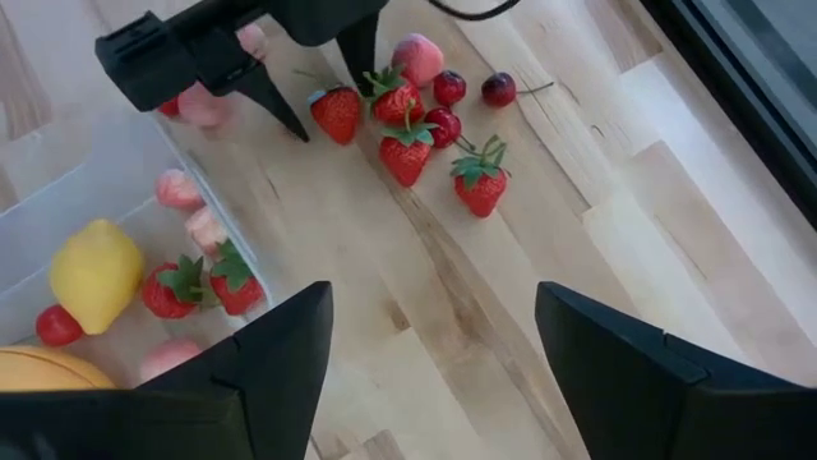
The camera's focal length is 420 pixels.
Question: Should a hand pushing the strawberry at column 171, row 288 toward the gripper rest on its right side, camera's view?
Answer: No

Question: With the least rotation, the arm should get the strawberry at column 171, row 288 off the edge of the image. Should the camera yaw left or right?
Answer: Right

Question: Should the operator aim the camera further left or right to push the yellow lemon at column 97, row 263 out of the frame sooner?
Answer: Right

